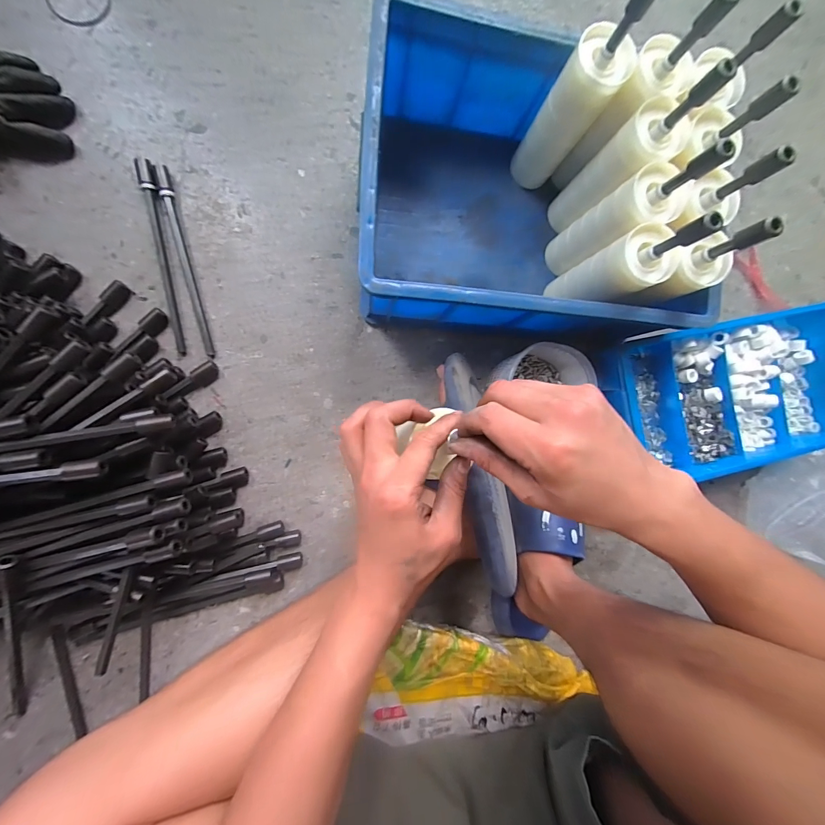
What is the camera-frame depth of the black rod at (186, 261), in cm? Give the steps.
Edge pixels: (160, 166), (209, 357)
Real span parallel to the image plane ~ 24.4 cm
Span in the image = sqrt((209 - 160)**2 + (357 - 166)**2) = 197 px
Focal length ~ 360 px
Distance = focal length * real span / span in the image = 360 * 24.4 / 197 = 44.6 cm
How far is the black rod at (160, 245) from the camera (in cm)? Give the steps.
Edge pixels: (143, 159), (185, 354)
Real span parallel to the image plane ~ 24.6 cm
Span in the image = sqrt((185 - 143)**2 + (354 - 159)**2) = 199 px
Distance = focal length * real span / span in the image = 360 * 24.6 / 199 = 44.5 cm
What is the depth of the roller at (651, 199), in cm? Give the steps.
Edge pixels: (553, 273), (730, 139)
Real span parallel to the image plane ~ 25.3 cm
Span in the image = sqrt((730 - 553)**2 + (273 - 139)**2) = 222 px
Distance = focal length * real span / span in the image = 360 * 25.3 / 222 = 41.0 cm
